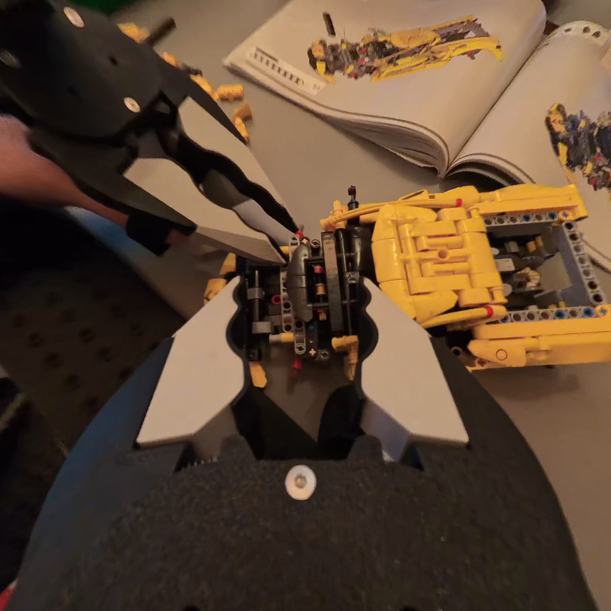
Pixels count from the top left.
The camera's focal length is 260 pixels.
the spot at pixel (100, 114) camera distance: 122 millimetres
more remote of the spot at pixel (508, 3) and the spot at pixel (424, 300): the spot at pixel (508, 3)
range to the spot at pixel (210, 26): 299 millimetres
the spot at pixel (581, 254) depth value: 156 millimetres
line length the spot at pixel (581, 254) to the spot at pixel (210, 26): 431 millimetres
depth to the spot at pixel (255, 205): 226 millimetres
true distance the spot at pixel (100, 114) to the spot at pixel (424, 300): 180 millimetres
